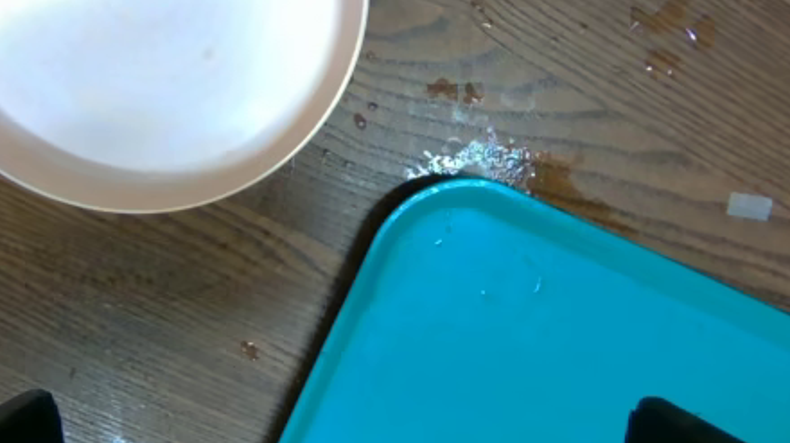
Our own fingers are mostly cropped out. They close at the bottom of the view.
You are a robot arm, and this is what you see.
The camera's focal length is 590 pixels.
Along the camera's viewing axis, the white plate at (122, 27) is 0.251 m out.
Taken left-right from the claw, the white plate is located 0.095 m left.
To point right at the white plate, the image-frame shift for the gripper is up.
